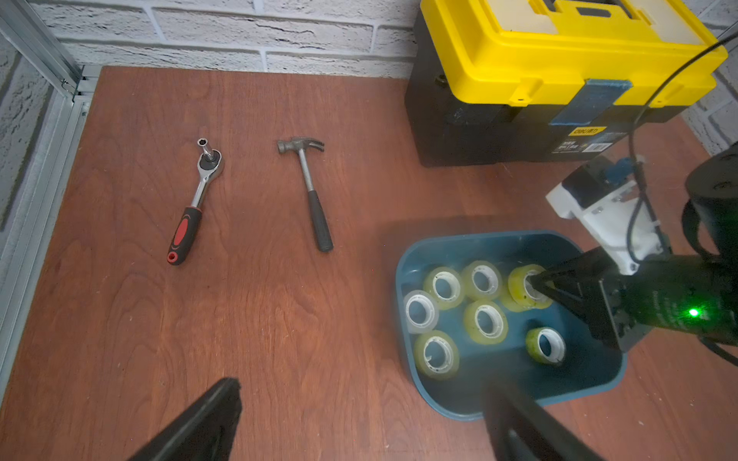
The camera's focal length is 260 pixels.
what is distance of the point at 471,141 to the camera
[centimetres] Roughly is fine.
It's 35 centimetres away.
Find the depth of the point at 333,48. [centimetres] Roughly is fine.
The point at 333,48 sits about 45 centimetres away.
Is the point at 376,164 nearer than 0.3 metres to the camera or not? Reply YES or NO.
NO.
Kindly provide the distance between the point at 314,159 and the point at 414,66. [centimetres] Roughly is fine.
About 20 centimetres.
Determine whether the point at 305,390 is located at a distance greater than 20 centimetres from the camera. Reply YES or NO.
YES.
